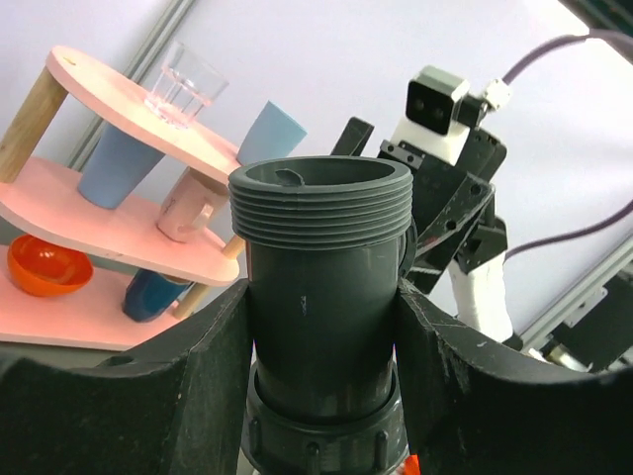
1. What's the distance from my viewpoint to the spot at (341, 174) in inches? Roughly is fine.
5
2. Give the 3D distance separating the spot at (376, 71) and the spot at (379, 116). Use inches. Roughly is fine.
3
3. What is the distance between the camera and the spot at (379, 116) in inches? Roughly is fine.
31
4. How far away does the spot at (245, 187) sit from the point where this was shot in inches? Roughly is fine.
4
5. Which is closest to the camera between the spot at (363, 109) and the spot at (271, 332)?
spot at (271, 332)
